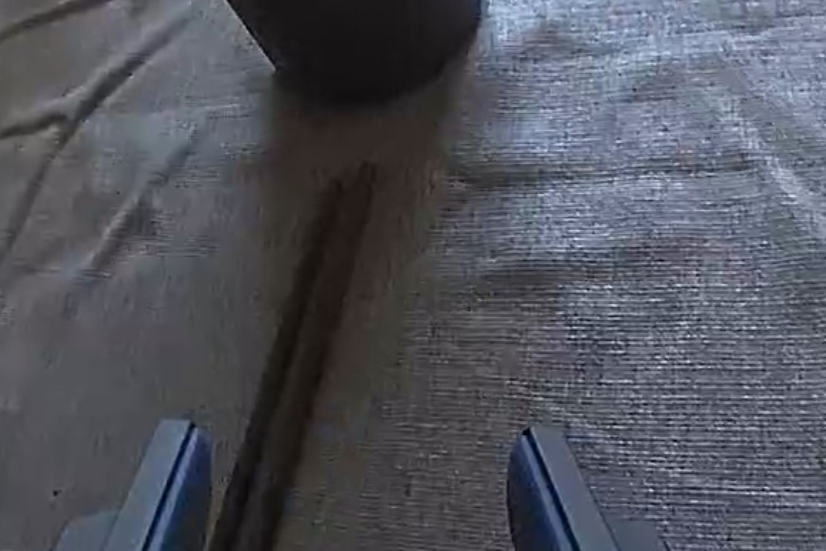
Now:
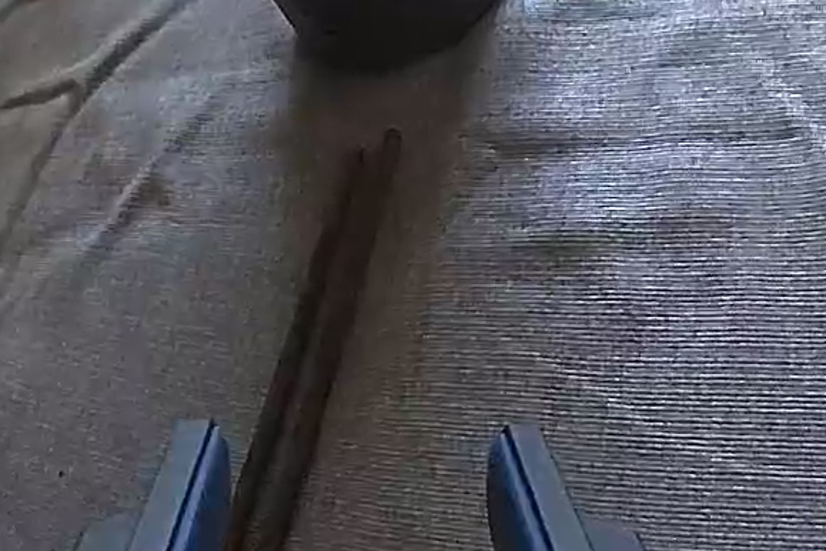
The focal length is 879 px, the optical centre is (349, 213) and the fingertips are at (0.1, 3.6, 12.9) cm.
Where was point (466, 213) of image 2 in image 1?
[438, 243]
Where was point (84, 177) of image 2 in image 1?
[74, 206]
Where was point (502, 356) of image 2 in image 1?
[473, 378]
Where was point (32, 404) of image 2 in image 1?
[28, 423]
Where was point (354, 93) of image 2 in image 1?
[331, 127]
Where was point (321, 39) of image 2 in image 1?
[299, 75]
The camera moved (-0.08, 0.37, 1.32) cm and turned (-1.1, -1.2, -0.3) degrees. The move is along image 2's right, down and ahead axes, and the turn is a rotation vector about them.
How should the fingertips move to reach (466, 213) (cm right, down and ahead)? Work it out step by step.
Same point in image 1: (438, 243)
Lens distortion: small
With the camera's turn undone = (438, 243) rotated by (1.1, 1.2, 0.3) degrees = (456, 227)
Parallax in y = 227 - 213 = 14 px
Pixels from centre = 227 - 213 = 14 px
Depth = (focal length * move down - pixels from centre * move ahead) / parallax = (879 * 0.37 - 14 * 1.32) / 14 = (325.23 - 18.48) / 14 = 306.75 / 14 = 21.9 cm
Right of the camera = (x - centre x) * depth / focal length = (466 - 349) * 21.9 / 879 = 2.9 cm
Down from the camera = (y - centre y) * depth / focal length = (213 - 213) * 21.9 / 879 = 0.0 cm
Offset = (right, down, depth) - fingertips = (2.9, 0.0, 21.9) - (0.1, 3.6, 12.9) = (2.8, -3.6, 9.0) cm
Between the fingers? no
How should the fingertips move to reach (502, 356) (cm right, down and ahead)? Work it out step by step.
Same point in image 1: (473, 378)
Lens distortion: too large to triangulate
Estimated depth ~ 20.1 cm
Right of the camera = (x - centre x) * depth / focal length = (502 - 349) * 20.1 / 879 = 3.5 cm
Down from the camera = (y - centre y) * depth / focal length = (356 - 213) * 20.1 / 879 = 3.3 cm
Offset = (right, down, depth) - fingertips = (3.5, 3.3, 20.1) - (0.1, 3.6, 12.9) = (3.4, -0.3, 7.2) cm
Between the fingers? no
